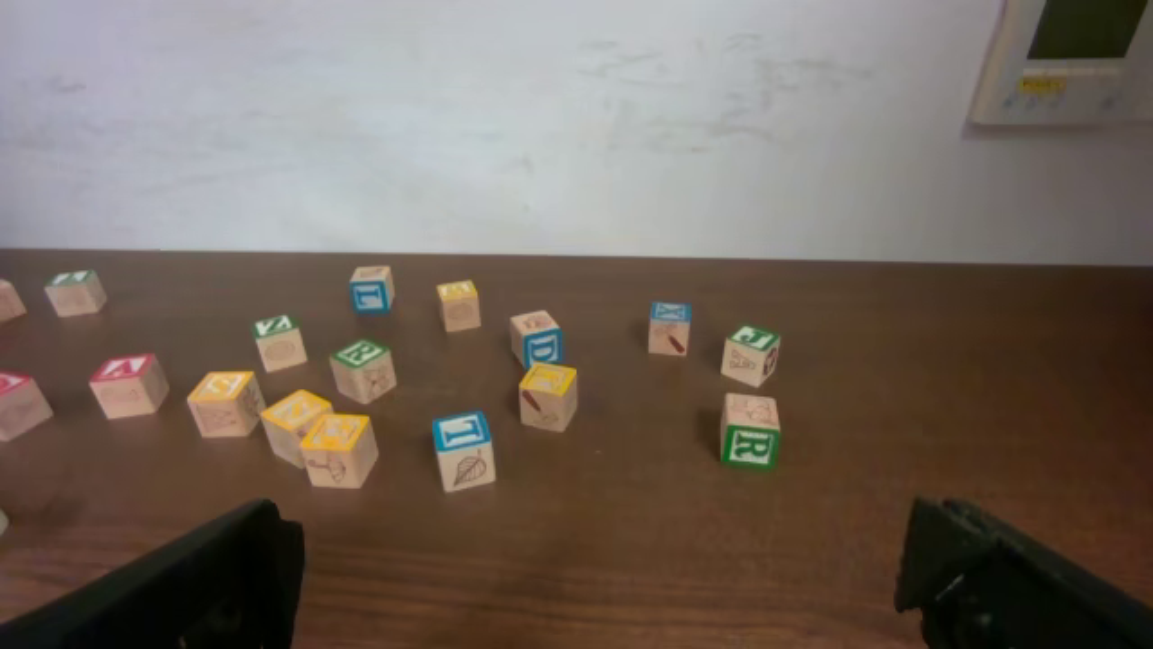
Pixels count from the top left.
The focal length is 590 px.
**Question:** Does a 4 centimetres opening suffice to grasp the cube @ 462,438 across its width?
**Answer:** yes

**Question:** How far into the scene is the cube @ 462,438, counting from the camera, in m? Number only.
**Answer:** 0.327

